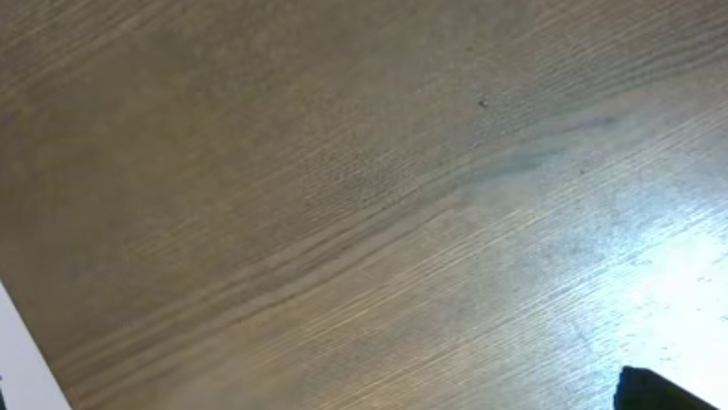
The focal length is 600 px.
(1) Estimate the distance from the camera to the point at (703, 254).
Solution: 363mm
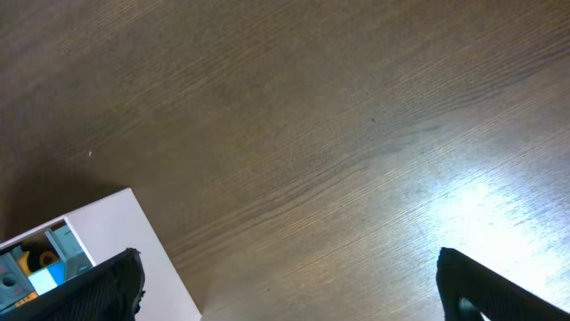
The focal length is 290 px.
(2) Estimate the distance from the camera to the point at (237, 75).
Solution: 324mm
